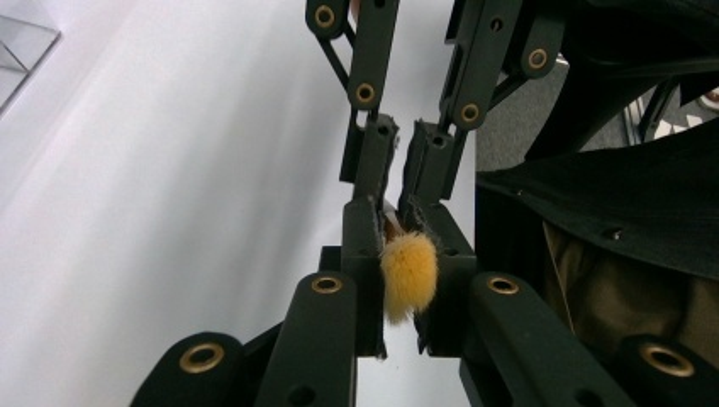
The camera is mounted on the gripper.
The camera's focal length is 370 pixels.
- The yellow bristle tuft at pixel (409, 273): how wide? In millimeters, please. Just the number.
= 10
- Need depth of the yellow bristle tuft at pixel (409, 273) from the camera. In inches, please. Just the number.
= 2.9
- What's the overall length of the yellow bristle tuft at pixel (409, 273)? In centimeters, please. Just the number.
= 1.5
